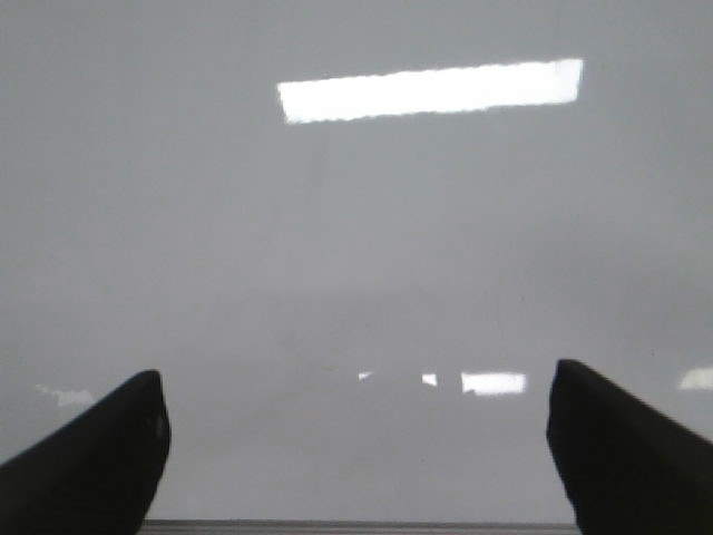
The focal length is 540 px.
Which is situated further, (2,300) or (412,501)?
(2,300)

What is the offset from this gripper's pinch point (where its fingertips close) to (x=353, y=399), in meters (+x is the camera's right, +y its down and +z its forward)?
(-0.005, 0.055, 0.213)

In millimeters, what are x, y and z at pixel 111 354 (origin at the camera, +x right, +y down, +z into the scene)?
(-155, 62, 342)

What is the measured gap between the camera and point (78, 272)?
349mm

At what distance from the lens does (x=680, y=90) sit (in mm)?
332

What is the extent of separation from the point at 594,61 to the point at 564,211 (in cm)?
9.4

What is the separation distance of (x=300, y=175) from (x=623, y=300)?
0.684ft

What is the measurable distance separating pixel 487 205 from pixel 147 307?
8.67 inches

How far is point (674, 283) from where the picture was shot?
32.2 centimetres

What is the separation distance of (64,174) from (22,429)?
0.162 m

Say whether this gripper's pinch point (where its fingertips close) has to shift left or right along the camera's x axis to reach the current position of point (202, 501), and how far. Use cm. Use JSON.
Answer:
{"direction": "left", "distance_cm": 2.6}

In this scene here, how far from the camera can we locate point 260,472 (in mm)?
330

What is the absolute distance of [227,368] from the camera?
1.104 ft

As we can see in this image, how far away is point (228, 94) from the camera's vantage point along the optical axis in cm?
35.1

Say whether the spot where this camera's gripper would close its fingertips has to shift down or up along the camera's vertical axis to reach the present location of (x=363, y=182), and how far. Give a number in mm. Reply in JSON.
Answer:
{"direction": "up", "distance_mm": 78}

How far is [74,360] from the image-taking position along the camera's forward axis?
34.4 centimetres

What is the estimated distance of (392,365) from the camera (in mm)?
330

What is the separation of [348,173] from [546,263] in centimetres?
13.3

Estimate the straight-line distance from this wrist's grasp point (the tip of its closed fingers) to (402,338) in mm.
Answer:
216

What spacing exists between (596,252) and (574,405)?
0.801ft

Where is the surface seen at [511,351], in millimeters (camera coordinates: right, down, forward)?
(90, 57, 326)

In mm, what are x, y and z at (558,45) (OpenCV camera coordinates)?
(121, -129, 337)

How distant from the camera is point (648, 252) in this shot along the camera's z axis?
0.325 m
